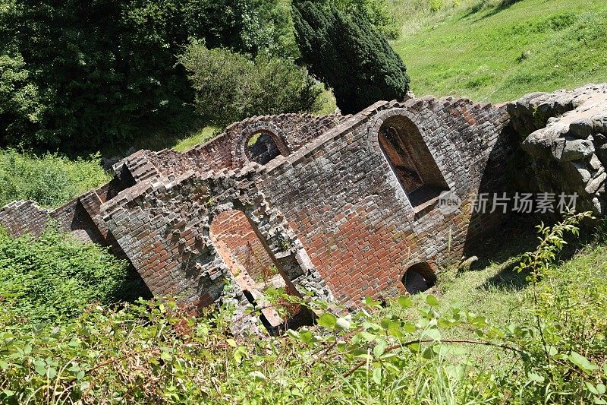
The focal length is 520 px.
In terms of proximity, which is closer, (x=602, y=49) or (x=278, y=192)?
(x=278, y=192)

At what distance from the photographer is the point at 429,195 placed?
10750 millimetres

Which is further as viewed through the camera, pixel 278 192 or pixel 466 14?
pixel 466 14

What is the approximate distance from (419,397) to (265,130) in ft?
49.8

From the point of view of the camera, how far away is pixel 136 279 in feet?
37.6

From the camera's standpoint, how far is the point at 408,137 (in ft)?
34.8

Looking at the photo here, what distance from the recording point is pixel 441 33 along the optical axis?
98.4 feet

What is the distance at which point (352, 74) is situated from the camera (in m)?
22.3

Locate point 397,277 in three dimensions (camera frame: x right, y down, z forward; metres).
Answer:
(1.81, 1.45, 10.11)

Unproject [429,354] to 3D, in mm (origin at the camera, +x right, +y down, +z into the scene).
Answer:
(760, 919, 3166)

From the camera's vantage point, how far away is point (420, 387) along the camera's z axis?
307cm

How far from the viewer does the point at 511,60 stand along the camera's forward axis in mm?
19359

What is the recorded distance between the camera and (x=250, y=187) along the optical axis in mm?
9367

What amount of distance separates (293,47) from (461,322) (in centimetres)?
3148

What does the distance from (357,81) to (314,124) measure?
5271 mm

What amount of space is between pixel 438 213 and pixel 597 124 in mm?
3274

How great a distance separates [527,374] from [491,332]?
0.99ft

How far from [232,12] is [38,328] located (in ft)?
93.5

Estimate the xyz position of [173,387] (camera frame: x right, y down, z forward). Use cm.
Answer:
(-85, 121, 340)

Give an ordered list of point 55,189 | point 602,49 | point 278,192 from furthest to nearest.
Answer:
point 55,189 → point 602,49 → point 278,192

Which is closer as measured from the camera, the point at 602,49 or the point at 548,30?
the point at 602,49

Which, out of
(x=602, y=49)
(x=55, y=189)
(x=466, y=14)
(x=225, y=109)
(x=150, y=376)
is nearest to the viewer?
(x=150, y=376)

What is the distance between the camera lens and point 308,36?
2427 centimetres
